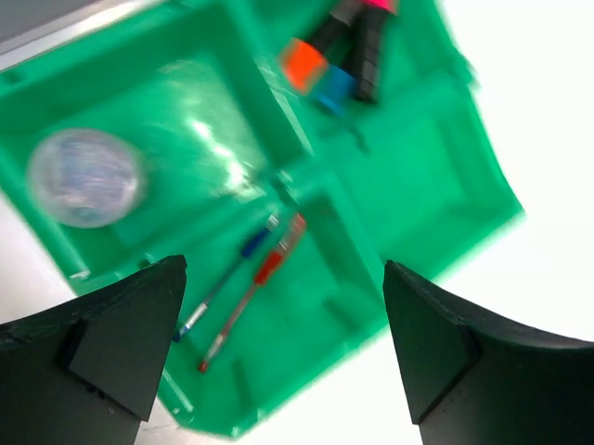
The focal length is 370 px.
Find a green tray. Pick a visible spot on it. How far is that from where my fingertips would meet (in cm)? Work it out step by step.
Where the fingertips would meet: pixel (282, 266), depth: about 14.9 cm
Green tray: pixel (399, 181), depth: about 34.0 cm
Forward = object depth - fingertip depth = 34.0 - 14.9 = 19.1 cm
Right of the fingertips: about 10.2 cm
Down from the fingertips: about -5.8 cm
Total distance = sqrt(forward^2 + right^2 + down^2) = sqrt(19.1^2 + 10.2^2 + (-5.8)^2) = 22.4 cm
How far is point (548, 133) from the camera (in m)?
0.403
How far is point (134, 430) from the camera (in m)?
0.106
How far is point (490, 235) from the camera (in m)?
0.275
